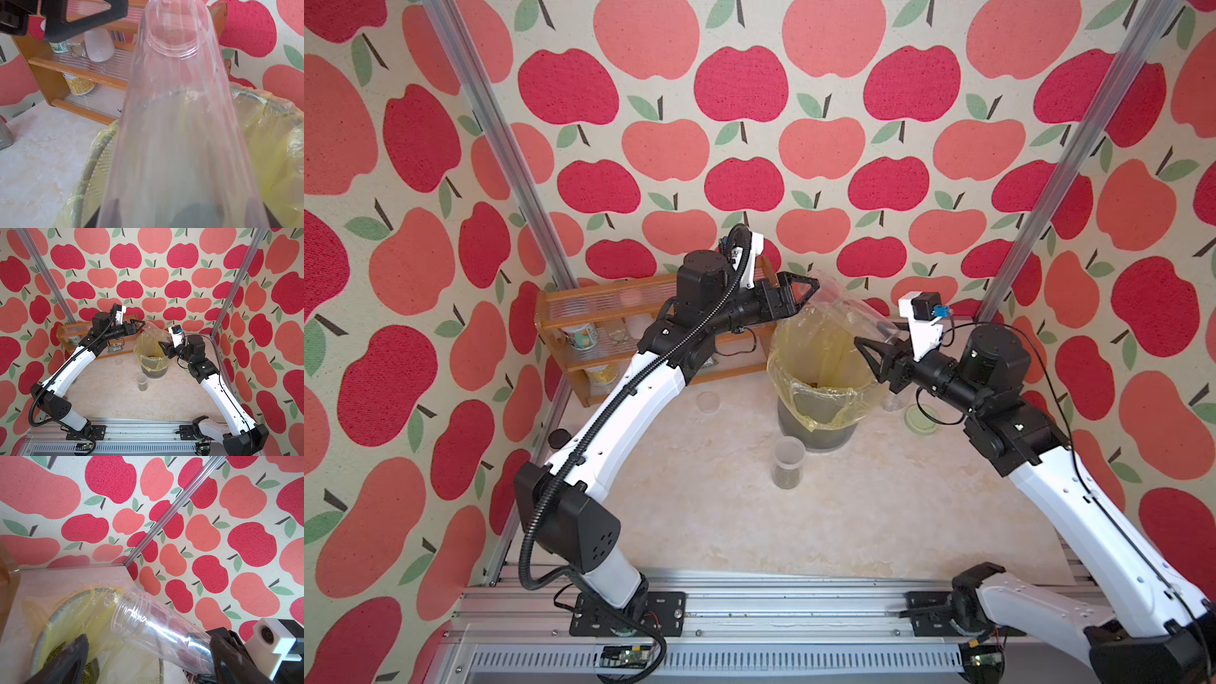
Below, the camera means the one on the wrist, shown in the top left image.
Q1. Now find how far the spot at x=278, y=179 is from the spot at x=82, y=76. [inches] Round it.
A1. 18 inches

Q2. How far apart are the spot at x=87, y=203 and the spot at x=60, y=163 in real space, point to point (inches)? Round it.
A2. 16 inches

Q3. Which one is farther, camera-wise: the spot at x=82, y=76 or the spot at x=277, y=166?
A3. The spot at x=82, y=76

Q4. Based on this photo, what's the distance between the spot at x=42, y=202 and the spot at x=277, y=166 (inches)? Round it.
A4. 19 inches

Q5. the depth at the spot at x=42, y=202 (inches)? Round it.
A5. 22 inches

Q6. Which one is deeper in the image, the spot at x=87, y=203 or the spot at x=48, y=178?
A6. The spot at x=48, y=178

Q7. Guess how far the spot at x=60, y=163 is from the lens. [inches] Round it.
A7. 24 inches

